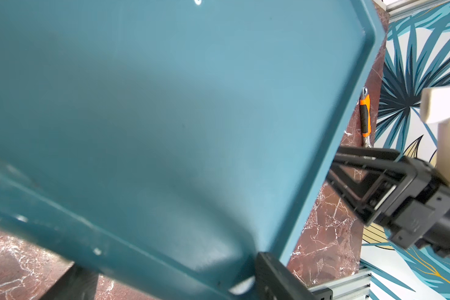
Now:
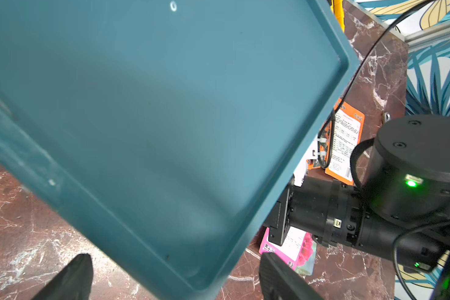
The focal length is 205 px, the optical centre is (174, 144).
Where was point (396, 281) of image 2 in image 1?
[362, 245]
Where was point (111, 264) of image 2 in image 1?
hidden
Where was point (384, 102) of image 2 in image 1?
hidden
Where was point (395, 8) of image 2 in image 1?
out of view
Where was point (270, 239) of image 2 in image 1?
hidden
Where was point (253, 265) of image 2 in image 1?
hidden
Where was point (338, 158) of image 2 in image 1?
hidden
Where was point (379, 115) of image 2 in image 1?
hidden
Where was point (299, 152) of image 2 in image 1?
moved
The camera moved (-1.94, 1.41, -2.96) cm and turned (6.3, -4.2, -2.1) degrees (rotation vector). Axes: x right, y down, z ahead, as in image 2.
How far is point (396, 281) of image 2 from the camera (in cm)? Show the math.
Same point in image 1: (362, 245)
Lens distortion: small, but non-square pixels can throw off triangulation
Depth ~ 56.5 cm
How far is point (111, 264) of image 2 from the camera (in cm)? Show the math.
Same point in image 1: hidden, so can't triangulate
Depth ~ 29.3 cm
